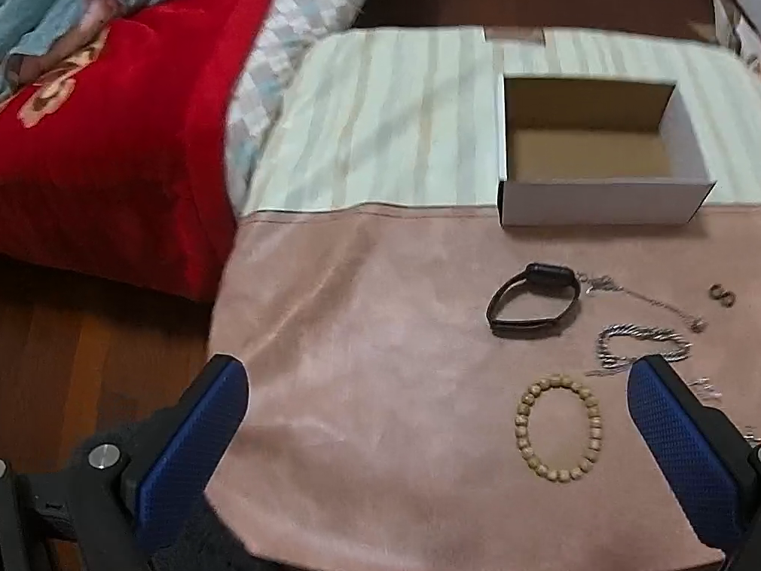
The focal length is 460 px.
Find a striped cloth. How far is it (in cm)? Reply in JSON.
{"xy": [392, 117], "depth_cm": 48.5}
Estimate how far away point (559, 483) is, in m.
0.296
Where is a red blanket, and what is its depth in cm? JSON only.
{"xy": [94, 171], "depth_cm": 48.5}
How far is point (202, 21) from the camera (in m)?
0.550
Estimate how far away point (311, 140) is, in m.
0.480
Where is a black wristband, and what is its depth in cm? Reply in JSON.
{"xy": [551, 280], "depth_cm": 36.1}
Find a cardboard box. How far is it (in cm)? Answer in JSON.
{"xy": [588, 151], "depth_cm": 44.1}
